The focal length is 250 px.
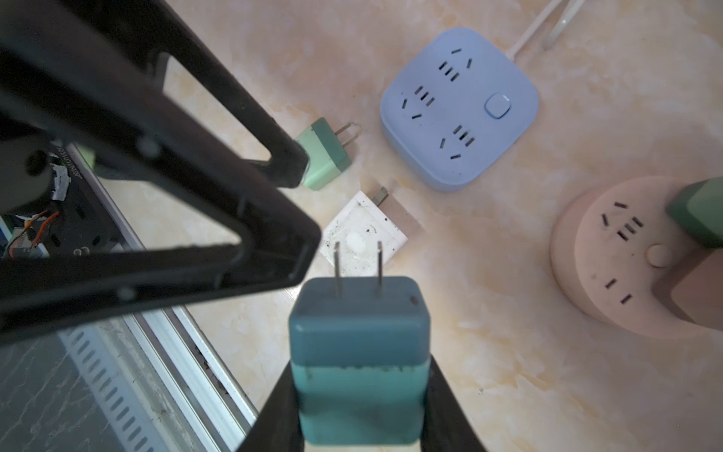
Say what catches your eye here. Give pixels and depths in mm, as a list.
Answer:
- round pink power strip (610, 266): 170 mm
- white charger (363, 238): 194 mm
- blue power strip (458, 106): 190 mm
- green plug (325, 154): 208 mm
- teal two-prong plug (358, 344): 68 mm

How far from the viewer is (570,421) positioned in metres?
0.194

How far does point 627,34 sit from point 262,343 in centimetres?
39.5

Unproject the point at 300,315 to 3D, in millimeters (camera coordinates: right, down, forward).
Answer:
(-16, 23, 70)

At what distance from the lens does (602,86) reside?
204 millimetres

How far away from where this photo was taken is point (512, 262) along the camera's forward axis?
20.6cm

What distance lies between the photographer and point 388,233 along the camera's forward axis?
0.192 m

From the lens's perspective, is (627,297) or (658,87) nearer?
(627,297)

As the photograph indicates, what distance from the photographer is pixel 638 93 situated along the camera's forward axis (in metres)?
0.200

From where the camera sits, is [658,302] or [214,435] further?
[214,435]

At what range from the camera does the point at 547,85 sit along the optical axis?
21.0cm

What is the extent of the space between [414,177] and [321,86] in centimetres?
12.2

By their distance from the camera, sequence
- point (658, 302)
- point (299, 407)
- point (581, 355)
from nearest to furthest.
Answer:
point (299, 407)
point (658, 302)
point (581, 355)

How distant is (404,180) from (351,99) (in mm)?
88

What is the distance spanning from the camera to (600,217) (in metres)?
0.173

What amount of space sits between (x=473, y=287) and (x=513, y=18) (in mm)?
219

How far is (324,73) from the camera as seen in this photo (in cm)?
24.1

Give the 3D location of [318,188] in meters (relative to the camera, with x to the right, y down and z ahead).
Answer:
(-0.038, -0.033, 0.228)
